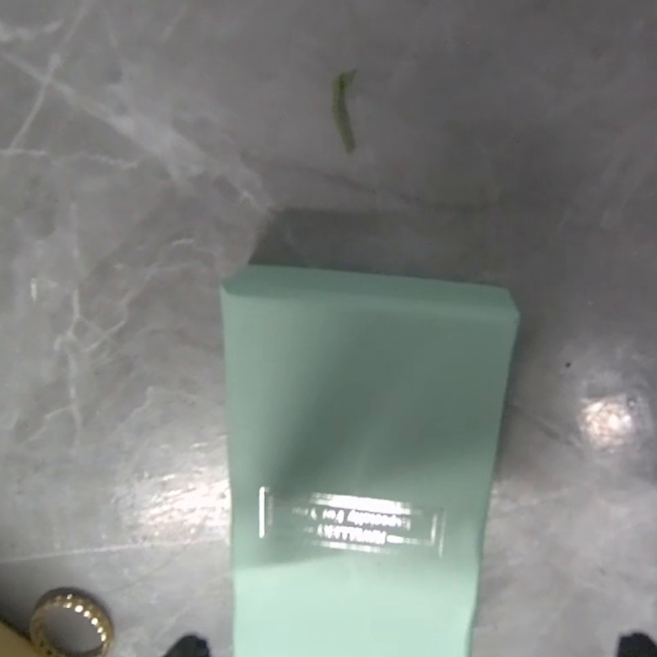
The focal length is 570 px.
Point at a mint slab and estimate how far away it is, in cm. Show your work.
Pixel: (367, 365)
Edges: (230, 466), (488, 494)
Size in pixels = √((488 − 230)² + (494 − 466)²) = 260 px
Actual size ≈ 4.7 cm
Distance from the camera = focal length × actual size ÷ size in pixels = 570 × 4.7 ÷ 260 = 10.3 cm
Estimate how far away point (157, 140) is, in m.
0.106
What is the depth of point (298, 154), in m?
0.105
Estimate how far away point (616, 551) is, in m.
0.126
